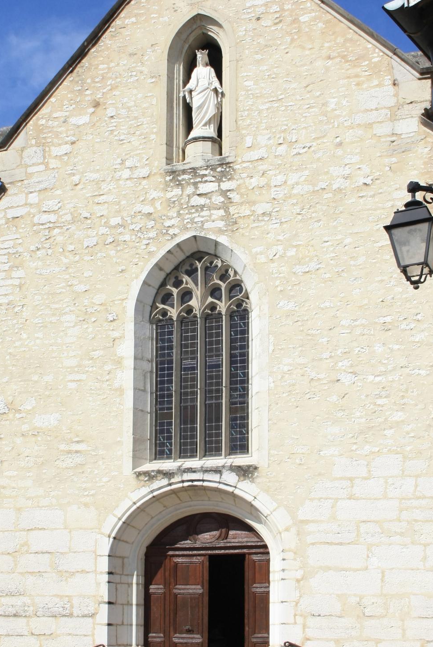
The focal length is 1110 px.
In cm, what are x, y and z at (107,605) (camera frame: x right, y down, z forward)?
(-142, 367, 1442)

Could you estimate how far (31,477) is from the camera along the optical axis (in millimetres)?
15161

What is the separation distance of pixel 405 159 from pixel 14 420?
20.9 ft

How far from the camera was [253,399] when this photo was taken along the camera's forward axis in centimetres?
1448

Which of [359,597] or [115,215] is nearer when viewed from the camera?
[359,597]

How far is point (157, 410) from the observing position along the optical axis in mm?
15197

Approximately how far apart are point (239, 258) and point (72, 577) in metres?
4.78

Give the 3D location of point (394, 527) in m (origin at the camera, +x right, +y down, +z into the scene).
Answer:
(2.09, 2.41, 13.20)

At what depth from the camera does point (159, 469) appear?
1458 cm

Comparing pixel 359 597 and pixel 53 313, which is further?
pixel 53 313

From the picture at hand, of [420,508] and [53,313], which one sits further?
[53,313]

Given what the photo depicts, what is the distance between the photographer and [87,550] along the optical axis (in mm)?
14644

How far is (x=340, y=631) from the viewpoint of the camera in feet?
43.4

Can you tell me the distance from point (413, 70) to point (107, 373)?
223 inches

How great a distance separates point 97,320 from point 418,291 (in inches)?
175

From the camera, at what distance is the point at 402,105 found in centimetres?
1428

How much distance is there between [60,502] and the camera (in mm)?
14934

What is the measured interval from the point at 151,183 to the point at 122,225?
2.34ft

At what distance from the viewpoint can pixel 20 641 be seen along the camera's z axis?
581 inches

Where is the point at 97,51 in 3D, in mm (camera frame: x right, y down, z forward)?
(-1763, -4038, 16453)

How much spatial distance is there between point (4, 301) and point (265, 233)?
4003mm
